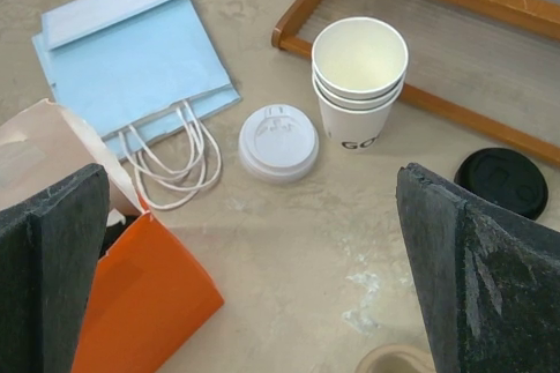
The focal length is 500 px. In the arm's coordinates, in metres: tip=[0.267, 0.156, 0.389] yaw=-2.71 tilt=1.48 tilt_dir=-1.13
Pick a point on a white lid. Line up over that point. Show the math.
White lid: at (277, 137)
Spot straight below the gripper: (309, 364)
Gap right in the image: about -0.020 m
Gap up in the image: about 0.224 m
Image right, in the arm's axes = (cos(yaw), sin(yaw)) = (cos(-2.71), sin(-2.71)) = (-0.908, -0.418)
Image up, in the arm's axes = (-sin(yaw), cos(yaw)) = (0.418, -0.908)
Move = gap right * image right + gap up * image up = -0.020 * (-0.908, -0.418) + 0.224 * (0.418, -0.908) = (0.112, -0.195) m
Target = tip + move = (0.267, 0.156) + (0.112, -0.195) = (0.379, -0.039) m
Distance to move = sqrt(0.112^2 + (-0.195)^2) = 0.225 m
Lined up before moving (within 0.02 m)? 0.225 >= 0.02, so no
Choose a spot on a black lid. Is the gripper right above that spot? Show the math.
Black lid: at (498, 174)
Spot straight below the gripper: (309, 364)
Gap right in the image: about 0.203 m
Gap up in the image: about 0.166 m
Image right, in the arm's axes = (cos(yaw), sin(yaw)) = (cos(-2.71), sin(-2.71)) = (-0.908, -0.418)
Image up, in the arm's axes = (-sin(yaw), cos(yaw)) = (0.418, -0.908)
Move = gap right * image right + gap up * image up = 0.203 * (-0.908, -0.418) + 0.166 * (0.418, -0.908) = (-0.115, -0.236) m
Target = tip + move = (0.267, 0.156) + (-0.115, -0.236) = (0.152, -0.080) m
Distance to move = sqrt((-0.115)^2 + (-0.236)^2) = 0.263 m
Lined up (within 0.02 m)? 0.263 >= 0.02, so no
